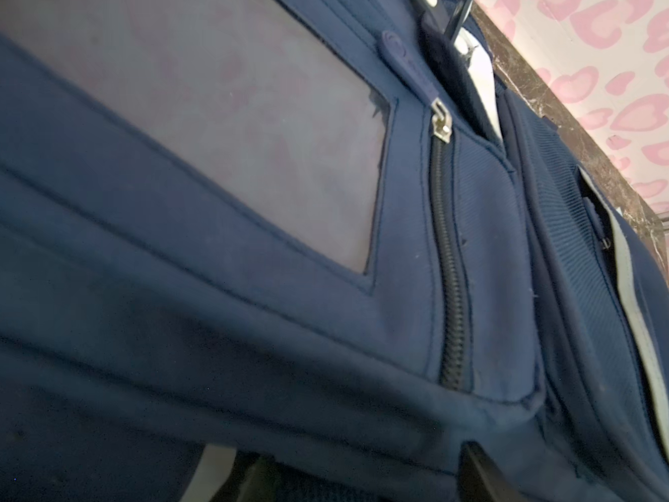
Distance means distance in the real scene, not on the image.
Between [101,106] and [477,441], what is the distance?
0.12 m

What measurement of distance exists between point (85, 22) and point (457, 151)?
0.386 ft

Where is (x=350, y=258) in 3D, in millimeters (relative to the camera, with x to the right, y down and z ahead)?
(4, 2, 89)

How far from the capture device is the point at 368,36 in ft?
0.44

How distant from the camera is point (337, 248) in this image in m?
0.09

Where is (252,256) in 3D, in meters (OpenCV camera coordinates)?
(-0.017, 0.001, 0.075)

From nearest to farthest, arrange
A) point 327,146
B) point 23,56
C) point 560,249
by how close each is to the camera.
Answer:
point 23,56, point 327,146, point 560,249

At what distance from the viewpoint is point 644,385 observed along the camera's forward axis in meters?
0.15

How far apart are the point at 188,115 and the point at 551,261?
0.455 ft

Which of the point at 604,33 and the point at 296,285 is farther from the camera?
the point at 604,33

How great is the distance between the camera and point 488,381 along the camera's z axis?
0.09 m

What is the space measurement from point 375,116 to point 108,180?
0.08m

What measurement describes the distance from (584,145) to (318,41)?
528 millimetres

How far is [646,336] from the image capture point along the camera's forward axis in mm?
176

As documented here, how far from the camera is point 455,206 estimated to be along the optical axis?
0.12 metres

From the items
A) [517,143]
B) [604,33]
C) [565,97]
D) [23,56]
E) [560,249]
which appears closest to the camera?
[23,56]

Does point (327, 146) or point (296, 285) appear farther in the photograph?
point (327, 146)

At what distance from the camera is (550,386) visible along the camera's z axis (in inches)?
4.56

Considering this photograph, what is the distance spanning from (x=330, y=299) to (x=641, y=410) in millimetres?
164

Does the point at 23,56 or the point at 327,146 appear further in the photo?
the point at 327,146

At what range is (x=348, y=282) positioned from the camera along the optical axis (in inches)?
3.35

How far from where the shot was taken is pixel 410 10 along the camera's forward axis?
18.4 centimetres

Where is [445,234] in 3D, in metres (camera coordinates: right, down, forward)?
(0.038, -0.005, 0.111)
